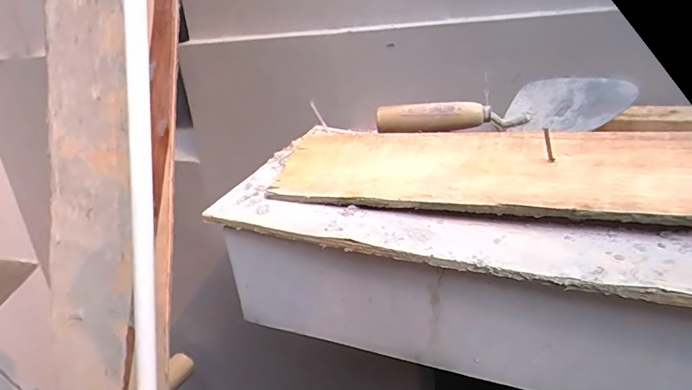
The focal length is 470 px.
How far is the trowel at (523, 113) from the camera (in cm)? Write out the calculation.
Edges: (381, 107), (632, 103)
Actual size: about 29.1 cm
Size in the image = sqrt((632 - 381)^2 + (107 - 103)^2) = 251 px
Distance from the camera = focal length * actual size / size in the image = 470 * 29.1 / 251 = 54.5 cm
